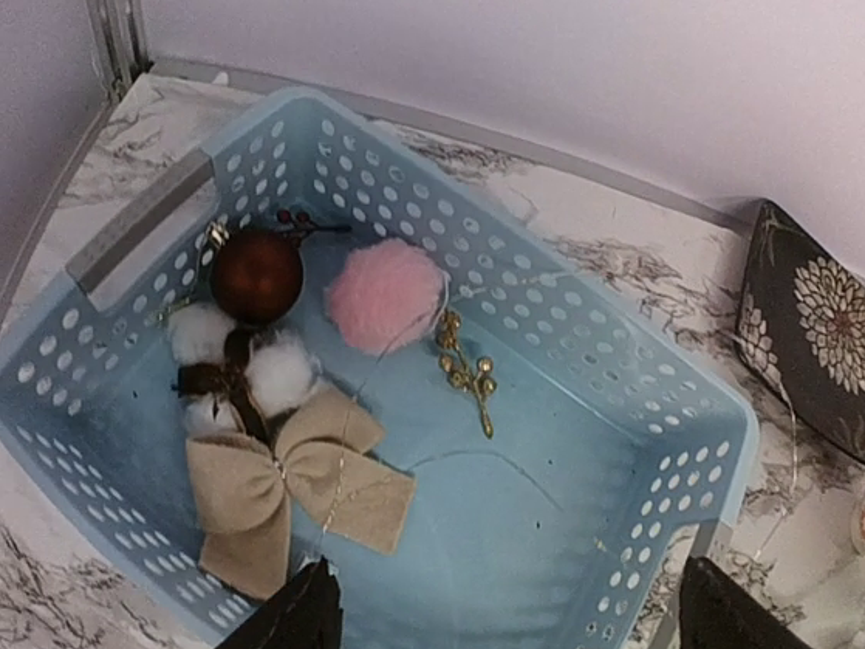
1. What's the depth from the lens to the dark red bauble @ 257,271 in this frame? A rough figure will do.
23 cm
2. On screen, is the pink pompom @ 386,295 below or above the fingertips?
above
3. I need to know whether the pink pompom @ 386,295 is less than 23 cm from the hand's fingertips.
yep
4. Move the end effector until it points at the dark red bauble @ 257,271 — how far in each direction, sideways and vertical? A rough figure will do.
12 cm to the left and 1 cm up
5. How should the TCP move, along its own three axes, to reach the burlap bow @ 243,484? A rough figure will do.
12 cm to the left, 6 cm down and 9 cm forward
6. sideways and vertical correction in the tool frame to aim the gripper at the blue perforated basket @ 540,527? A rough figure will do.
2 cm to the right and 12 cm down
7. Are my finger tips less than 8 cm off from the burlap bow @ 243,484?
nope
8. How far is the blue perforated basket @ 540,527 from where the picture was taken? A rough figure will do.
27 cm
